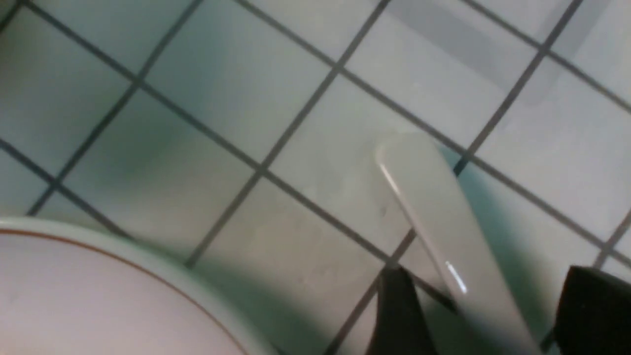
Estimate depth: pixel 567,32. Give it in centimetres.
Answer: 13.1 cm
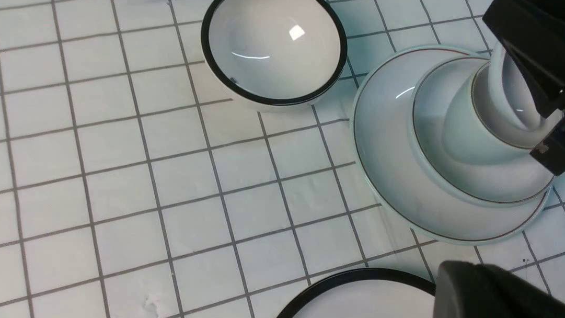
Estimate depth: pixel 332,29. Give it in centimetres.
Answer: 38.2 cm
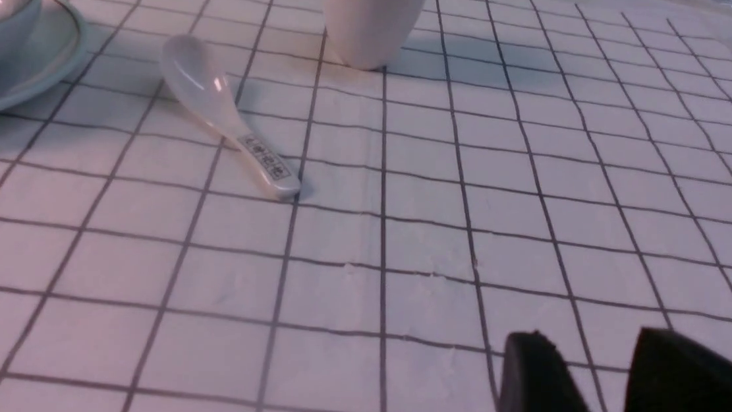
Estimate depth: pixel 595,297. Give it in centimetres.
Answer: 30.6 cm
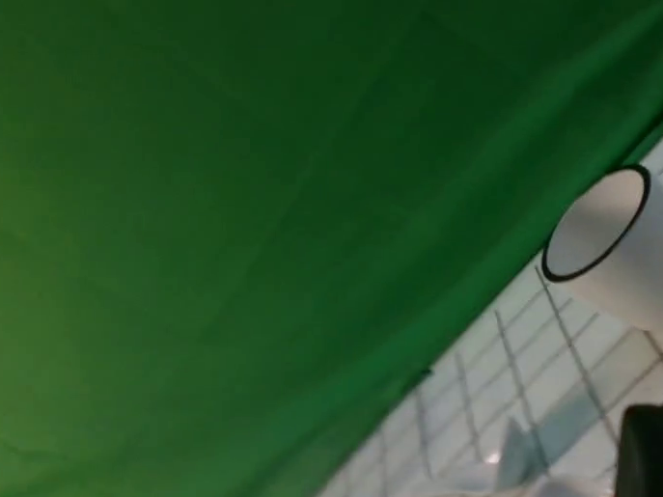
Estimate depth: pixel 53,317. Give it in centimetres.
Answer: 74.1 cm
